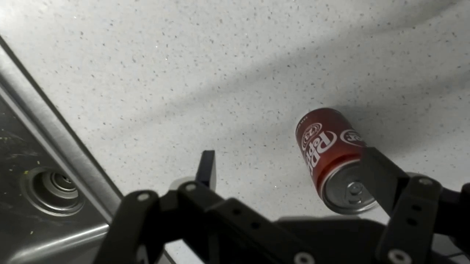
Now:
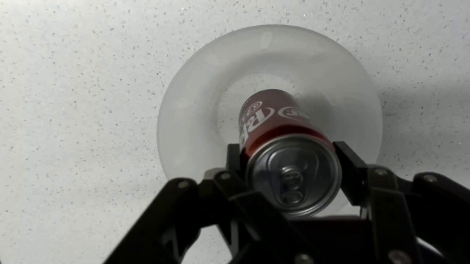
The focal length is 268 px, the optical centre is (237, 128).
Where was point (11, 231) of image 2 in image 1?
[117, 147]
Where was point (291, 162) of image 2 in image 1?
moved
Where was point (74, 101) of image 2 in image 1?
out of view
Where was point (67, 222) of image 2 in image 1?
[173, 118]
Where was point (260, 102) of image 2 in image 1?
moved
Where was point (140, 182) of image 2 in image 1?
[247, 31]
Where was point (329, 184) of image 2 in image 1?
moved
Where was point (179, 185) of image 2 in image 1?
on the gripper
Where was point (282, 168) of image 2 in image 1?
moved
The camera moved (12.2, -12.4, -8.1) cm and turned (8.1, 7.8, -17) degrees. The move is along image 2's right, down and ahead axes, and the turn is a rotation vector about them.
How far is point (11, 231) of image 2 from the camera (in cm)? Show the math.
In image 1: (117, 147)
Lens distortion: small
Corrected for the turn = (117, 147) rotated by (-8.1, -7.8, 17) degrees = (63, 143)
Disparity in y = 143 - 231 = -88 px
Pixels from centre = 143 - 128 = 15 px
Depth = (focal length * move down - pixels from centre * move ahead) / disparity = (268 * (-12.4) - 15 * (-8.1)) / (-88) = (-3323.2 - (-121.5)) / (-88) = -3201.7 / (-88) = 36.4 cm
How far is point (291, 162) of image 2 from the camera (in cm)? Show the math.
In image 1: it moved, so can't triangulate
Estimated depth ~ 14.4 cm
